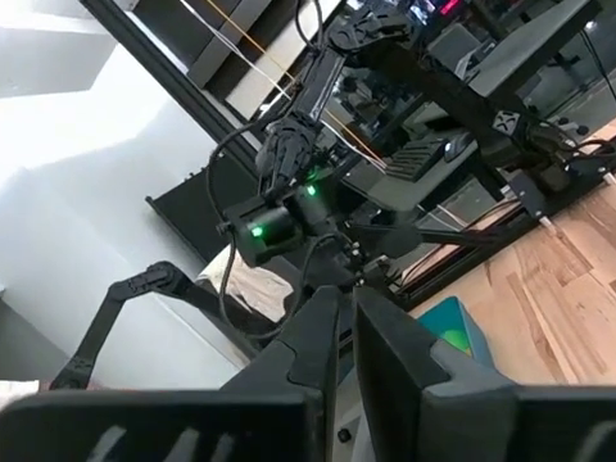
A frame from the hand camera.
Need the closer of the surface at column 75, row 78 and the surface at column 546, row 297 to the camera.
The surface at column 546, row 297 is closer to the camera.
Which is farther from the spot the photo was taken from, the surface at column 93, row 208 or the surface at column 125, row 62?
The surface at column 125, row 62 is farther.
Guess how far the surface at column 51, row 290 is from the lens.
It's 3.03 m away.
Depth to the surface at column 208, row 384, please.
About 3.20 m.
Tell me how far into the scene the surface at column 161, row 188 sits, measured from the camera.
It's about 3.57 m away.
Now find how far the surface at column 51, row 290 is from the surface at column 208, row 384.
Estimated: 1.35 m.
Checking: how far is the surface at column 161, row 188 from the surface at column 546, row 297?
I get 3.44 m.
